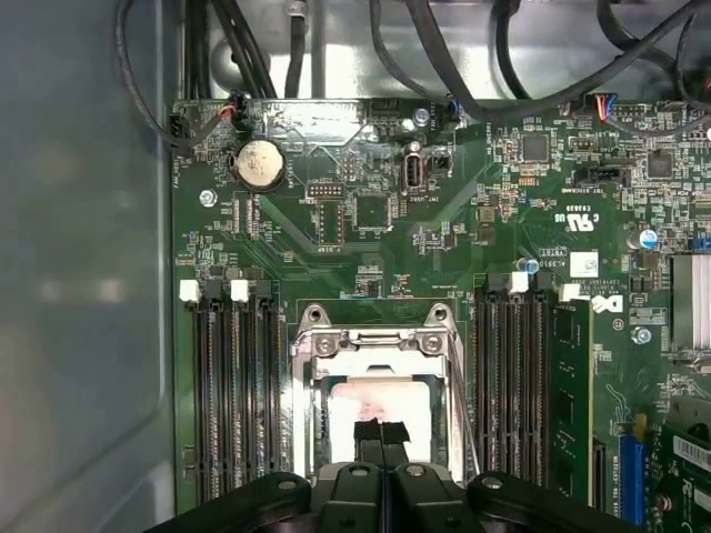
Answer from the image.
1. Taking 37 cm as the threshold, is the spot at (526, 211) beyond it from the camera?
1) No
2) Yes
1) No
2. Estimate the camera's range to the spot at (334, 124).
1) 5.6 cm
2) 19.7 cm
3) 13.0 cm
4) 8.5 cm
2) 19.7 cm
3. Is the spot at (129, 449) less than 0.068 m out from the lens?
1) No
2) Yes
1) No
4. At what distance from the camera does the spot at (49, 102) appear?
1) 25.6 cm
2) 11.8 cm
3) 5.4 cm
2) 11.8 cm
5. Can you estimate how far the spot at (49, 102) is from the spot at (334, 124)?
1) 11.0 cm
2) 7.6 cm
1) 11.0 cm
